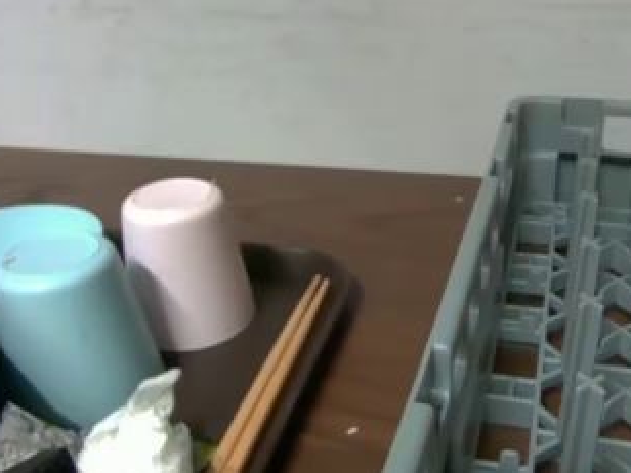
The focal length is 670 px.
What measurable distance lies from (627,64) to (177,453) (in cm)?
45.8

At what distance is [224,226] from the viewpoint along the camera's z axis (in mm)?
385

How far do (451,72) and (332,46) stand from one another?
10.7cm

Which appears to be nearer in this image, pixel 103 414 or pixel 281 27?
pixel 103 414

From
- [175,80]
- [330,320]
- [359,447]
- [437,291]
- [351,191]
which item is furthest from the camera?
[175,80]

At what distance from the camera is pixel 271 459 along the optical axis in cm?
32.3

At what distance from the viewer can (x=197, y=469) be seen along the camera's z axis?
314 millimetres

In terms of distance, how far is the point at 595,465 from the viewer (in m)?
0.284

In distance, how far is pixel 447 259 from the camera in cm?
47.6

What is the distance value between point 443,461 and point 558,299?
0.208 metres

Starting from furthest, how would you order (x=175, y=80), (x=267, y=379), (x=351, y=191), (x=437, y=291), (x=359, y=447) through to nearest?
(x=175, y=80), (x=351, y=191), (x=437, y=291), (x=267, y=379), (x=359, y=447)

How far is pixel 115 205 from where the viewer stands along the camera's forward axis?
0.602 m

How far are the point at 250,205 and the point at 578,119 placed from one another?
0.279m

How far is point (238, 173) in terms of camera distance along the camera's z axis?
652 mm

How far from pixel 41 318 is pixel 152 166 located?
36.6cm

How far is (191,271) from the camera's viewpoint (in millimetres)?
379

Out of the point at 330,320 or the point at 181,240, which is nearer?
the point at 181,240

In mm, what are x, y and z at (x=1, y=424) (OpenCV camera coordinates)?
(-130, 80, 300)

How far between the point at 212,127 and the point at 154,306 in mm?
316

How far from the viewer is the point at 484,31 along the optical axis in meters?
0.550

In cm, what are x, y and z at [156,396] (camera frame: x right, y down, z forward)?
(-6.9, 7.2, 31.1)

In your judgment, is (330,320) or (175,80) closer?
(330,320)

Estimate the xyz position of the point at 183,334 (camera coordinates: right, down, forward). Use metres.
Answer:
(-0.073, 0.056, 0.395)
